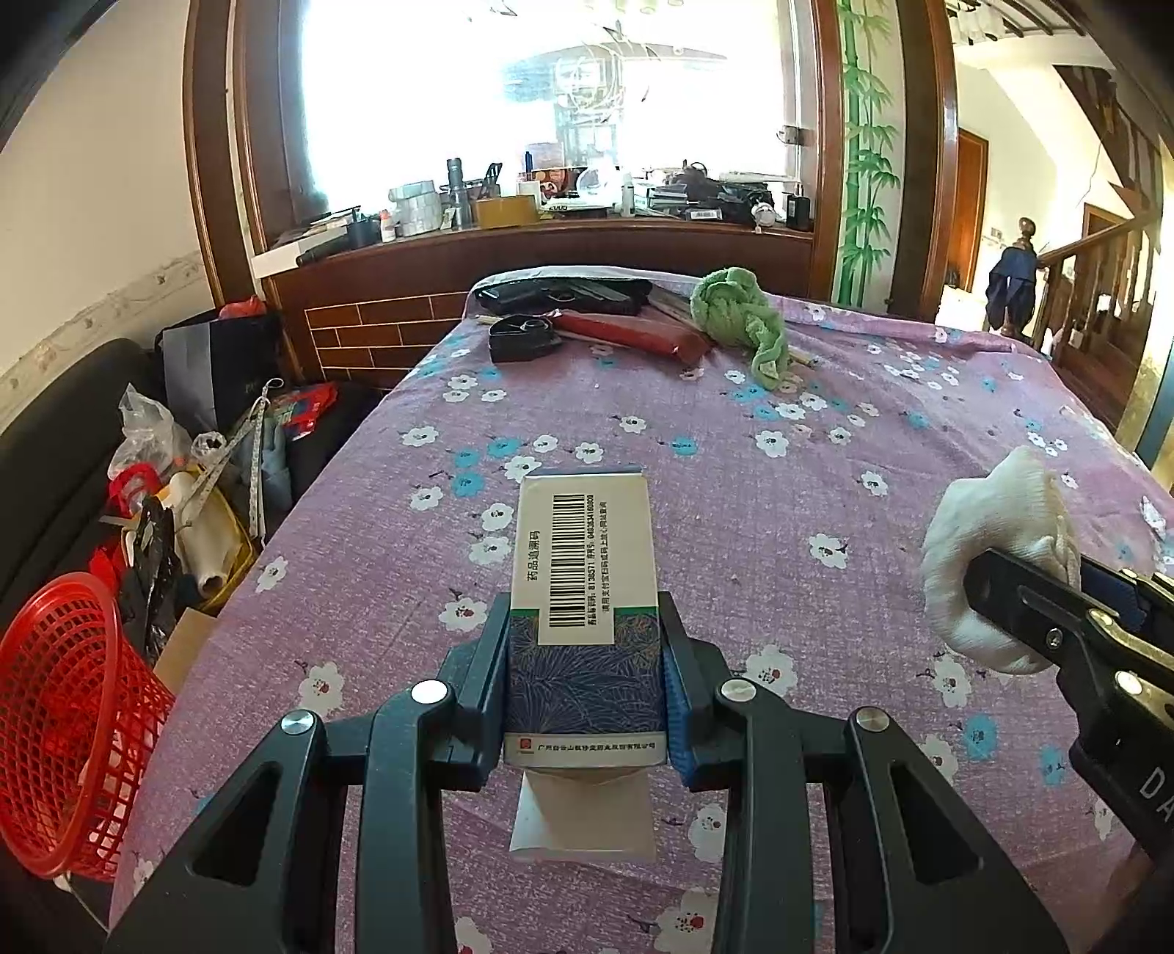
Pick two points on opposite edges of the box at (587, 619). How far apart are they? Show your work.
Actual size ~ 3.4 cm
Edge pixels: (510, 619), (658, 619)
Size in the image = 658 - 510 = 148 px
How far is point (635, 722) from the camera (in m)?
0.085
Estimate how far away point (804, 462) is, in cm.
26.1
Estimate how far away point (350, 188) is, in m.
0.831
